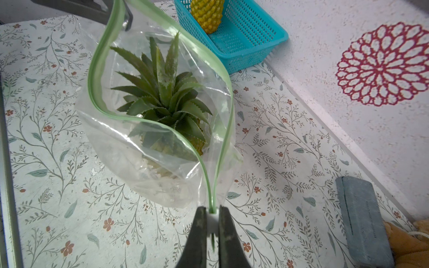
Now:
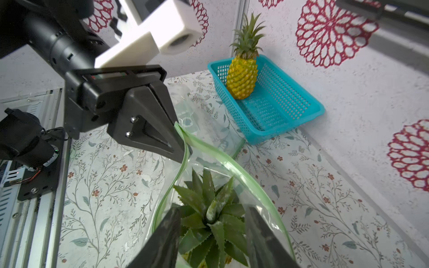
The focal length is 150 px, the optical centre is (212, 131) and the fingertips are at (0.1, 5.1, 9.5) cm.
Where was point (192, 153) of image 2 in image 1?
[134, 20]
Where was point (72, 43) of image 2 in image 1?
out of view
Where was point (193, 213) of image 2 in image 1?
[144, 83]
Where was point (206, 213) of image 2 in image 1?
[156, 78]
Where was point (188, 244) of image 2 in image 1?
[138, 109]
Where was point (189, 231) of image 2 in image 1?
[139, 99]
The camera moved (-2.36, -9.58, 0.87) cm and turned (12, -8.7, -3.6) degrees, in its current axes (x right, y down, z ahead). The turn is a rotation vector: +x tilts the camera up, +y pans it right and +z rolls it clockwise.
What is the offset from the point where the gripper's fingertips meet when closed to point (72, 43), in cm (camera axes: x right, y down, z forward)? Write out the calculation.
Match in image 1: out of view, so can't triangulate
Depth ≈ 13.9 cm
Right of the camera ≈ -13.0 cm
Down from the camera ≈ -7.6 cm
Offset = (right, down, depth) - fingertips = (-13.0, -7.6, 13.9) - (0.1, 5.1, 9.5) = (-13.1, -12.7, 4.4) cm
Between the fingers? no
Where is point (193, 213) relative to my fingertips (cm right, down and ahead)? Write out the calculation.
Match in image 1: (144, 83)
Lens distortion: small, but non-square pixels can throw off triangulation
Depth ≈ 16.1 cm
Right of the camera ≈ -2.1 cm
Down from the camera ≈ 8.2 cm
Offset = (right, down, depth) - fingertips = (-2.1, 8.2, 16.1) - (0.1, 5.1, 9.5) = (-2.2, 3.1, 6.6) cm
Between the fingers? no
